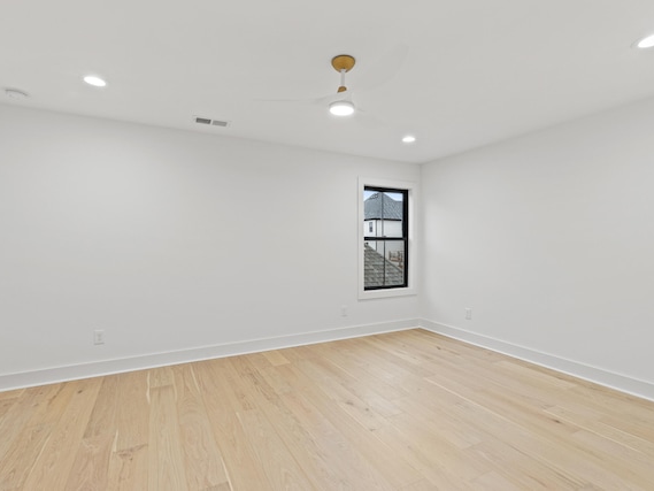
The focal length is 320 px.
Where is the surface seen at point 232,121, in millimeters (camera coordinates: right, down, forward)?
(-920, -1204, 3071)

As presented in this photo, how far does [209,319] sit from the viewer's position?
134 inches

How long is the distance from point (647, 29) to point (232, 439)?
3.38 metres

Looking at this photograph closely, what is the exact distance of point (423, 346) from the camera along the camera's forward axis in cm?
389

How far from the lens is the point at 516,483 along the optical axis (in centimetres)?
166

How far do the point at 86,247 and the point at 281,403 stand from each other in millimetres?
2270

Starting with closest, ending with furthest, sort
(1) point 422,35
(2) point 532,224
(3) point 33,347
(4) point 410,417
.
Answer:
1. (1) point 422,35
2. (4) point 410,417
3. (3) point 33,347
4. (2) point 532,224

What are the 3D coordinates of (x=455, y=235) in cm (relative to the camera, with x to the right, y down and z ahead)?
(171, -14, 433)

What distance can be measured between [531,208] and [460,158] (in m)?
1.18

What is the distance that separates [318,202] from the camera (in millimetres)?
4038

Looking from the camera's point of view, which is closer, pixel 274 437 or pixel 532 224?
pixel 274 437

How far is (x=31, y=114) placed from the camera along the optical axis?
271 centimetres

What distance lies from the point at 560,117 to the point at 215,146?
3423 millimetres

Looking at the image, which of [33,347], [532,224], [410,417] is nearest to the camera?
[410,417]

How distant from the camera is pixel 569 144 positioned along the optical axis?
3.15 m

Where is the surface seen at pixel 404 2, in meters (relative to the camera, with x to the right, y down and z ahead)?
(0.37, -1.18, 1.57)

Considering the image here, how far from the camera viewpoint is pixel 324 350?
374cm

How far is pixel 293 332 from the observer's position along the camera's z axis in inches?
152

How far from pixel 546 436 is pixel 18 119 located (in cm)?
470

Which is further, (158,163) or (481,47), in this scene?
(158,163)

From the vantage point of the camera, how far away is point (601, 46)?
6.43ft

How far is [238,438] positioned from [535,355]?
3.06 metres
